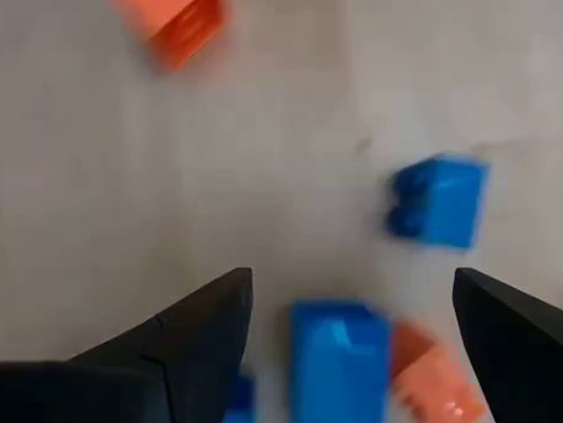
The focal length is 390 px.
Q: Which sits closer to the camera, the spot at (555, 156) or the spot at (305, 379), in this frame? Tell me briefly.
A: The spot at (305, 379), by the look of it.
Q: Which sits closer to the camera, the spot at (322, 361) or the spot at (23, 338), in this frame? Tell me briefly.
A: The spot at (322, 361), by the look of it.
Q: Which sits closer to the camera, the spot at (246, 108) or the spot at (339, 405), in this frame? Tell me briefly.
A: The spot at (339, 405), by the look of it.
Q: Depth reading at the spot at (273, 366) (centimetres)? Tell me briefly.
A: Depth: 15.8 cm.
